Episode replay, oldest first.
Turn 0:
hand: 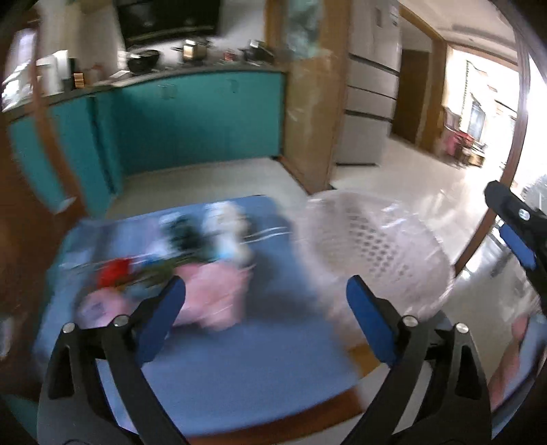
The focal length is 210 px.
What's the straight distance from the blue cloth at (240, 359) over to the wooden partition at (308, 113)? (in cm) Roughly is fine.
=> about 128 cm
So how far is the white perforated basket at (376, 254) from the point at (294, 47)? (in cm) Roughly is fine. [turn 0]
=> about 146 cm
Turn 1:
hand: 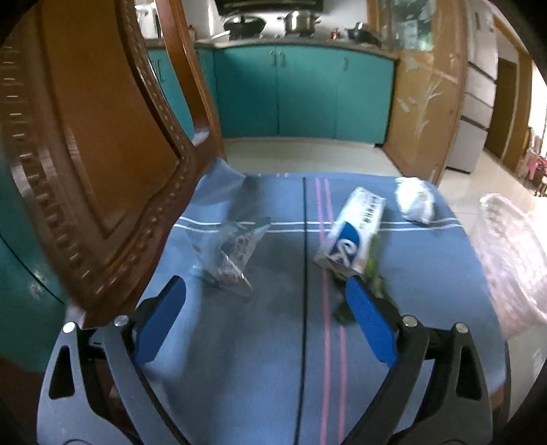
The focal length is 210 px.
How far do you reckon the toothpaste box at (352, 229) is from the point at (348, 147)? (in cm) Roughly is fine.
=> about 144 cm
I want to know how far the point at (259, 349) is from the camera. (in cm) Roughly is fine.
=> about 16 cm
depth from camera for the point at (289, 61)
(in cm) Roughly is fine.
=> about 109 cm
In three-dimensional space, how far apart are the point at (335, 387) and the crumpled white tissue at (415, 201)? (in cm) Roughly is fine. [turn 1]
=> about 24 cm
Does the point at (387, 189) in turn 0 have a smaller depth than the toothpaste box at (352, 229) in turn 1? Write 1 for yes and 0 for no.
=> 0
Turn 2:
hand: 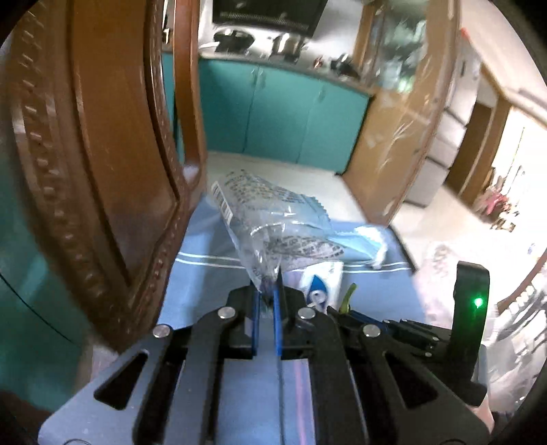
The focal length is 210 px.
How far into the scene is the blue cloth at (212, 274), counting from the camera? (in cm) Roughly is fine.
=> about 28 cm
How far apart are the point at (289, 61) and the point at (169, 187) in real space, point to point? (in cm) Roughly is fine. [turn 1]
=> about 137 cm
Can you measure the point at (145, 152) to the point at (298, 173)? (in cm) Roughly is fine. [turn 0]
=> about 115 cm
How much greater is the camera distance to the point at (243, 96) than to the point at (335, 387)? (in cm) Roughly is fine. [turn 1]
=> about 115 cm
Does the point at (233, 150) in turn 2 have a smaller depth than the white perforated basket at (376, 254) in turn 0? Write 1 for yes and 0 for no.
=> 0
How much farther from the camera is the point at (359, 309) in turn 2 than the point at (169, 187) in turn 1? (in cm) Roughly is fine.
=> 8 cm
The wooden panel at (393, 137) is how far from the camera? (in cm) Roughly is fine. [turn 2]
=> about 104 cm
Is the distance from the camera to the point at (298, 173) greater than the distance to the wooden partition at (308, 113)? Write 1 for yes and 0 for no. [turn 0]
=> 1
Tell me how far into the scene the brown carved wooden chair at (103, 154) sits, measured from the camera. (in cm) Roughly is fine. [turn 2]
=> about 10 cm
